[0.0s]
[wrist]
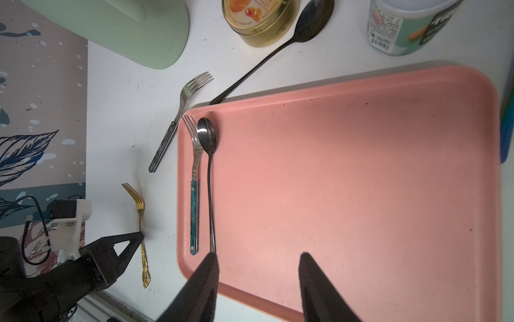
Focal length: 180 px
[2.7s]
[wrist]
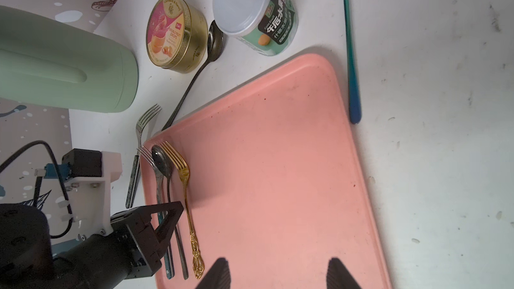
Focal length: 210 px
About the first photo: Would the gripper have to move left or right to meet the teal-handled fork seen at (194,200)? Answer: Left.
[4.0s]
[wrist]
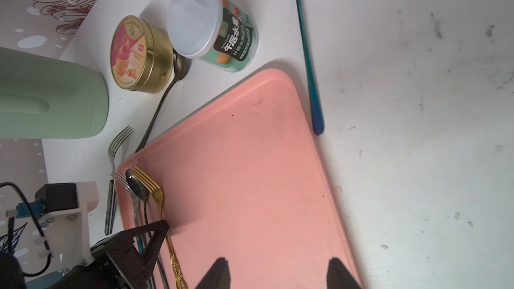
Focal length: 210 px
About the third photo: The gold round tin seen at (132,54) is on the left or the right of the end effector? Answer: Left.
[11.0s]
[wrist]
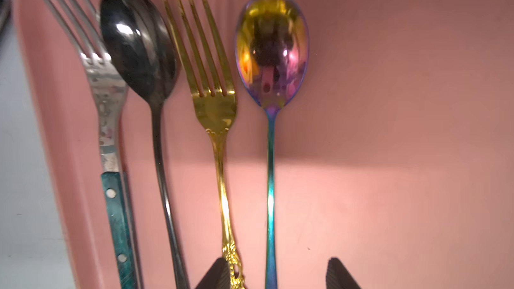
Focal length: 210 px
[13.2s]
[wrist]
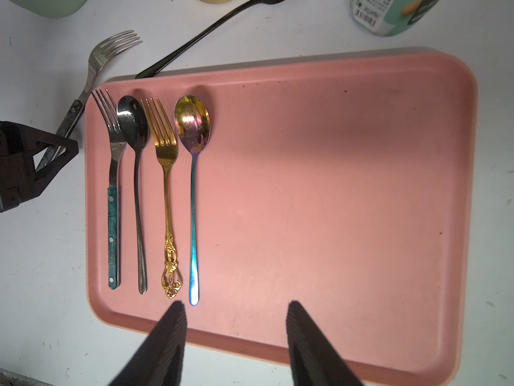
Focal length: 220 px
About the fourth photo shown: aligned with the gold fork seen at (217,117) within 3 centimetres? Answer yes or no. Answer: No.
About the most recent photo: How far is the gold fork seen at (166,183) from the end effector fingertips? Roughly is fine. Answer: Around 18 centimetres.
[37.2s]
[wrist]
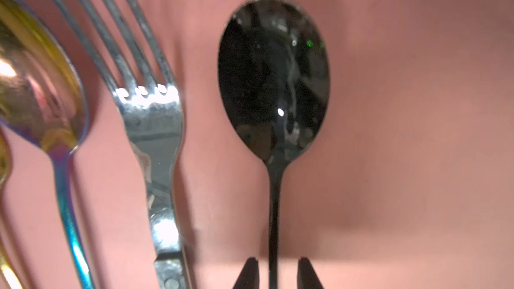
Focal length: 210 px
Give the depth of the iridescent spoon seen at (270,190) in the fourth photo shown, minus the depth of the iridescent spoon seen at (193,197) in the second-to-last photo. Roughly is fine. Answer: -10 centimetres.
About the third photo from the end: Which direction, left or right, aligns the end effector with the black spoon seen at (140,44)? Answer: Left.
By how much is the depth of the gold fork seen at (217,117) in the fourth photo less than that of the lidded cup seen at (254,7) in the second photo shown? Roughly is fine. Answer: 7 centimetres.
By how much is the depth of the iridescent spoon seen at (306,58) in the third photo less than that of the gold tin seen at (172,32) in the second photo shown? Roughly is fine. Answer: 9 centimetres.
